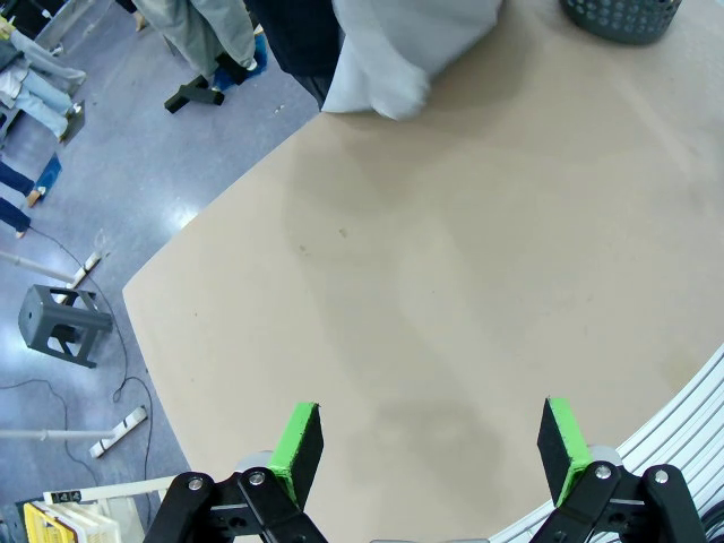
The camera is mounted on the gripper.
In three-dimensional space, how far apart are the surface at column 16, row 178 and the surface at column 680, row 440? Answer in a sentence.
=> Taking depth into account, the surface at column 16, row 178 and the surface at column 680, row 440 are 3.50 metres apart.
What is the distance between the camera and the surface at column 445, row 327? Answer in a sentence.
=> The distance from the camera to the surface at column 445, row 327 comes out to 0.45 metres.
Order the grey stool and the surface at column 639, row 204 by distance to the camera: which is closest? Answer in a sentence. If something is missing from the image, reply "absent".
=> Between the grey stool and the surface at column 639, row 204, the one more in the foreground is the surface at column 639, row 204.
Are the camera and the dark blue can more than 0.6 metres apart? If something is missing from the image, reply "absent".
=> absent
